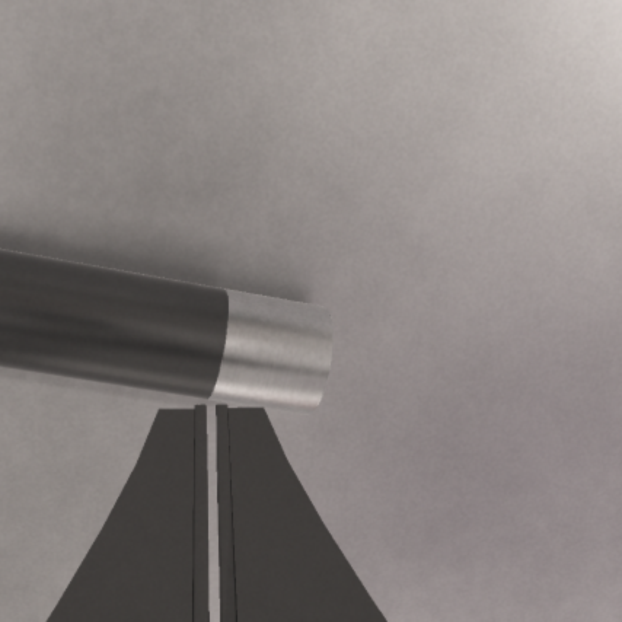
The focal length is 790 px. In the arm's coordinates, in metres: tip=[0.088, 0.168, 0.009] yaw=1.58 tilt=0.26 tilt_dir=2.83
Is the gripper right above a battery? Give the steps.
Battery: pixel (114, 327)
Going straight down, the gripper lands at: (195, 350)
Offset right in the image ≈ -0.012 m
Offset up in the image ≈ 0.004 m
Image right, in the arm's axes = (cos(yaw), sin(yaw)) = (cos(1.58), sin(1.58)) = (-0.009, 1.000)
Image up, in the arm's axes = (-sin(yaw), cos(yaw)) = (-1.000, -0.009)
Move = offset right × image right + offset up × image up = -0.012 × (-0.009, 1.000) + 0.004 × (-1.000, -0.009) = (-0.004, -0.012) m
Goal = tip + move = (0.088, 0.168) + (-0.004, -0.012) = (0.084, 0.156) m
Distance to move = √((-0.004)² + (-0.012)²) = 0.013 m
Lined up (within 0.02 m)? 0.013 < 0.02, so yes
